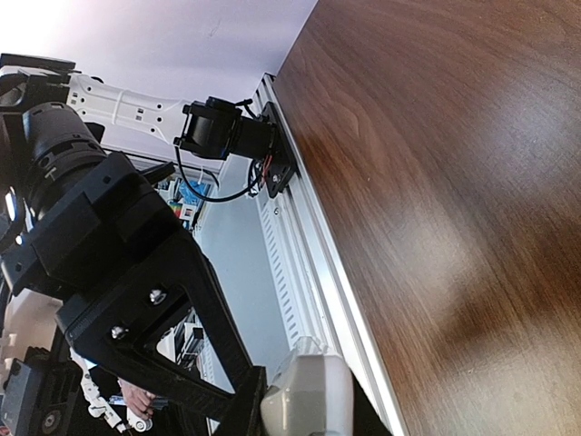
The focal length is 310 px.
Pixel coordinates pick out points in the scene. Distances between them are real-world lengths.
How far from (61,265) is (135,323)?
0.118 ft

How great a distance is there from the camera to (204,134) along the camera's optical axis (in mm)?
402

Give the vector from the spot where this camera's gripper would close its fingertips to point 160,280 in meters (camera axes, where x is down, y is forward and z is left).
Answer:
(-0.032, 0.008, 0.049)

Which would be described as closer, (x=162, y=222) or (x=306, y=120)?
(x=162, y=222)

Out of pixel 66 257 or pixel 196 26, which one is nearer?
pixel 66 257

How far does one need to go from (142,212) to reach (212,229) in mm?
656

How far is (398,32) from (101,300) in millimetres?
338

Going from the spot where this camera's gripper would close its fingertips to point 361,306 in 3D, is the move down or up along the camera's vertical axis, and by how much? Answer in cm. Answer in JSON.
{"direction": "down", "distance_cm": 2.7}

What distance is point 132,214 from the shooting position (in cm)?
9.3

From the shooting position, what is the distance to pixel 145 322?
0.102 meters

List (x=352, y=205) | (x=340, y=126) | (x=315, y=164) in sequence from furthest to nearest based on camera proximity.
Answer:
(x=315, y=164), (x=340, y=126), (x=352, y=205)

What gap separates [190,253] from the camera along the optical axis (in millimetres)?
105

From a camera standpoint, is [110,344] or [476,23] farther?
[476,23]

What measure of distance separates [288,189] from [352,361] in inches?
9.77

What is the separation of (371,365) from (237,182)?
0.470 metres

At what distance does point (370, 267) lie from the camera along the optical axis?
26.5 centimetres

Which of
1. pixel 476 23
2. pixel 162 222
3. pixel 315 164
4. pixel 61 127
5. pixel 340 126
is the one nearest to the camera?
pixel 162 222

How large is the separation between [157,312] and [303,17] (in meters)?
0.581

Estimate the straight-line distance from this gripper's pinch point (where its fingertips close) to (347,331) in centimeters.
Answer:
19.6

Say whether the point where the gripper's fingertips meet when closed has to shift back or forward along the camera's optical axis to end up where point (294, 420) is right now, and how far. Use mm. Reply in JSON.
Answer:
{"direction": "back", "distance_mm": 38}

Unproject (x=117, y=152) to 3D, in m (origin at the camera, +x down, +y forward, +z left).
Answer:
(-0.022, 0.093, 0.061)

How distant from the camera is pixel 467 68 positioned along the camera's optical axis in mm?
197

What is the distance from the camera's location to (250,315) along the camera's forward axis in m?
0.465

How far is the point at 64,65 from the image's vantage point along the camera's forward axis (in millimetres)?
307

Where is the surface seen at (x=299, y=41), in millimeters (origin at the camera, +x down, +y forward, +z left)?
(-314, 494, -7)

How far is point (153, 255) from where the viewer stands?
0.330 feet

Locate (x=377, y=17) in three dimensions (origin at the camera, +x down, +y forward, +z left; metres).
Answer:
(-0.236, 0.306, -0.098)
